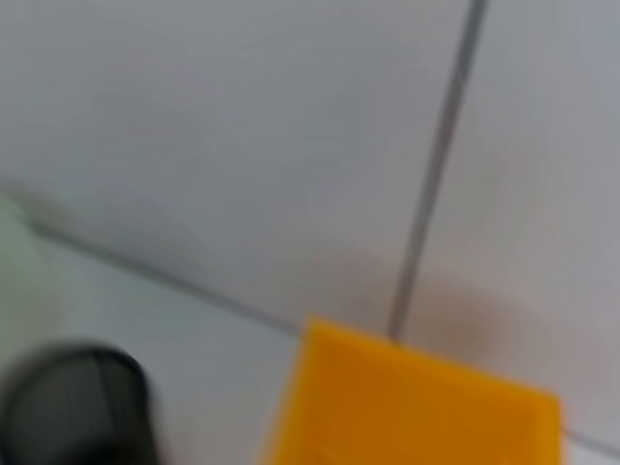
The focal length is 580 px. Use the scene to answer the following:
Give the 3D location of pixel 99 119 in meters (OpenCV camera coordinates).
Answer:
(-0.155, -0.081, 0.421)

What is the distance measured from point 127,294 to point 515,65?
0.365 m

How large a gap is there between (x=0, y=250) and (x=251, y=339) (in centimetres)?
21.8

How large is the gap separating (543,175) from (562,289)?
0.270 feet

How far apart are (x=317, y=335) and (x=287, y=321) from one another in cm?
14.8

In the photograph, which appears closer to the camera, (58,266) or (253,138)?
(253,138)

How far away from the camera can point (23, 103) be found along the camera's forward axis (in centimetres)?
43.9

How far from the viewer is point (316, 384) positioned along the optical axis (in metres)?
0.338

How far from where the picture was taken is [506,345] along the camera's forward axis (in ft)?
1.344

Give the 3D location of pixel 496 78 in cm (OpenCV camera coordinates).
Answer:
(9.1, -7.9, 29.9)

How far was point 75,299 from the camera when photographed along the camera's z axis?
0.500 metres

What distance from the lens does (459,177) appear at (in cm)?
34.2

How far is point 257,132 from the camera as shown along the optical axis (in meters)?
0.376

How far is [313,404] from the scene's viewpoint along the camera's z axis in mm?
336

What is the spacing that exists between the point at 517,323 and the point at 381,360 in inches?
4.52

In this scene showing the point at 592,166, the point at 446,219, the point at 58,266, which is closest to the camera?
the point at 592,166

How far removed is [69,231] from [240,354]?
7.57 inches

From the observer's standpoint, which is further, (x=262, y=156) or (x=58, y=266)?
(x=58, y=266)

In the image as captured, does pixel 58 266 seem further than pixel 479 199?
Yes

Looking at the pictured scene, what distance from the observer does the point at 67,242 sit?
534mm

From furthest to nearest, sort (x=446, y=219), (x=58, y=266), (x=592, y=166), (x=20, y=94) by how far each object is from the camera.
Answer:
1. (x=58, y=266)
2. (x=20, y=94)
3. (x=446, y=219)
4. (x=592, y=166)

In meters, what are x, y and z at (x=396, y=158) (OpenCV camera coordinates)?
(0.048, -0.045, 0.350)

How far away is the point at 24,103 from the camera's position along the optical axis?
439 mm
